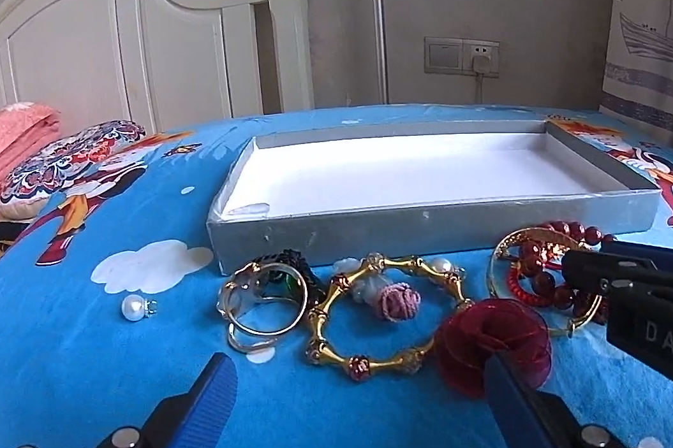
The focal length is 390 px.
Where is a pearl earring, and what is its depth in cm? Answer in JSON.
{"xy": [133, 305], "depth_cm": 17.9}
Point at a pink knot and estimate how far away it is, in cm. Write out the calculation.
Position in the image: (395, 302)
Edge pixels: (377, 294), (417, 309)
Apparent span = sqrt((417 - 377)^2 + (309 - 294)^2) = 43 px
Actual span: about 1.8 cm
Distance from the camera = focal length * actual span / apparent span = 390 * 1.8 / 43 = 16.3 cm
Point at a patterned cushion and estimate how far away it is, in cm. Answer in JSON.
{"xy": [41, 176], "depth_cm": 54.8}
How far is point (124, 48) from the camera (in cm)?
81.1
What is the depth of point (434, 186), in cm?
29.3
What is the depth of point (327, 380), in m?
0.151
